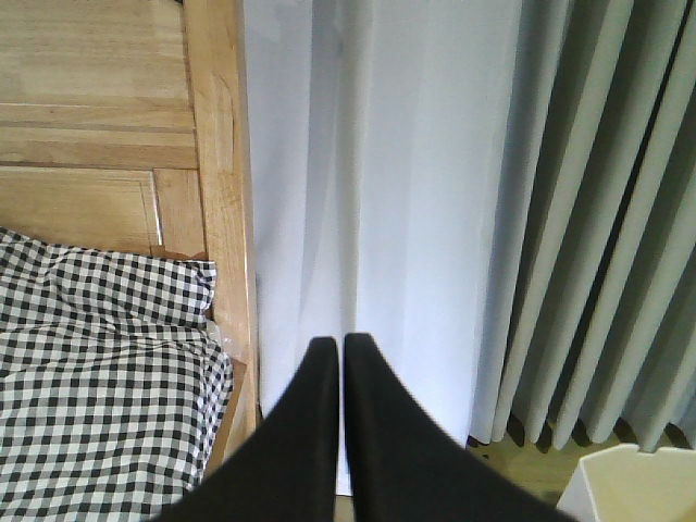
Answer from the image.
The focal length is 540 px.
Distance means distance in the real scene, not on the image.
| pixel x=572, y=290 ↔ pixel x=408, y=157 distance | 47.2 cm |
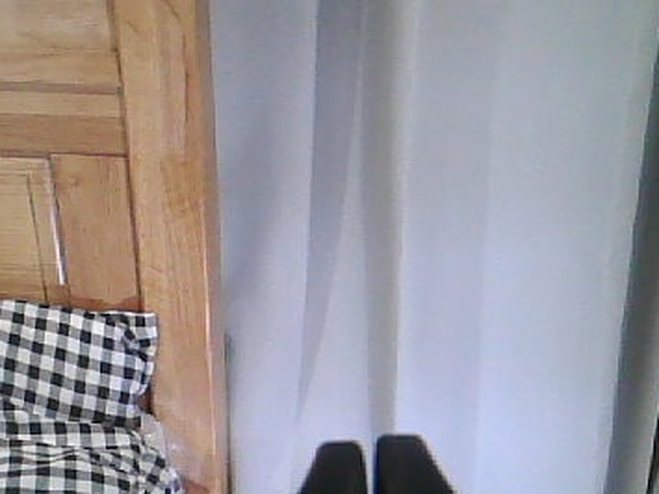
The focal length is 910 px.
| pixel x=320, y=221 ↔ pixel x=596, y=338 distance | 29.9 cm |
